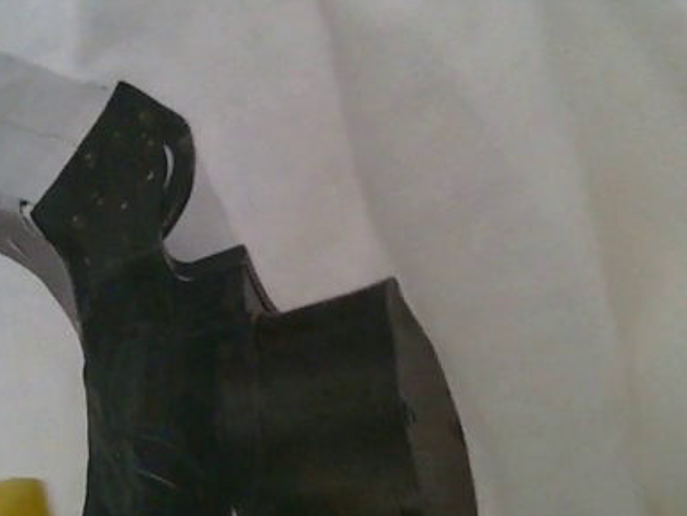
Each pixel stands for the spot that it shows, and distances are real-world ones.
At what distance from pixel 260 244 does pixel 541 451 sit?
95 mm

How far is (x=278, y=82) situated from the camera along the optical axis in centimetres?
22.2

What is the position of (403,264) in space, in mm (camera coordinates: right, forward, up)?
(16, 191, -2)

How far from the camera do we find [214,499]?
105 millimetres

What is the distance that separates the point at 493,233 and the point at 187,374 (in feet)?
0.34

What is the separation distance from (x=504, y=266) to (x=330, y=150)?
62 millimetres

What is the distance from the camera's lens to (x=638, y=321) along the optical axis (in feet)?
0.56

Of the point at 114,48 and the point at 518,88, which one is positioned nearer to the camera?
the point at 518,88

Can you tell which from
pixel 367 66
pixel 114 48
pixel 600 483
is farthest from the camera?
pixel 114 48

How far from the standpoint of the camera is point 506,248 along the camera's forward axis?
7.27 inches

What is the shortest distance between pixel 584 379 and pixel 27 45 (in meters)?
0.23

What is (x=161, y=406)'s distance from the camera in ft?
0.35

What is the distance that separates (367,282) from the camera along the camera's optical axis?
0.632 feet

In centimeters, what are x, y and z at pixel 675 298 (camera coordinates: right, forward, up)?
(7.7, 16.9, -0.9)

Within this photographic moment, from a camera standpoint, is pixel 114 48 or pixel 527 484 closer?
pixel 527 484

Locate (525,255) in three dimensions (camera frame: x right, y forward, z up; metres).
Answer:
(0.046, 0.183, 0.001)

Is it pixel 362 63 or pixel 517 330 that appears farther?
pixel 362 63

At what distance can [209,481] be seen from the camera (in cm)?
10.4

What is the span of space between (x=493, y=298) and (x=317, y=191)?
6.0 cm

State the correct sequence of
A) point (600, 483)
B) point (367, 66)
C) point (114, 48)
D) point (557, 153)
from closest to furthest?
point (600, 483) → point (557, 153) → point (367, 66) → point (114, 48)

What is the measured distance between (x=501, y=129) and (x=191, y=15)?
119mm

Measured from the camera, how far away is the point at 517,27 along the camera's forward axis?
0.20m

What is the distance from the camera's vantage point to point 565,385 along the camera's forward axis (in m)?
0.17
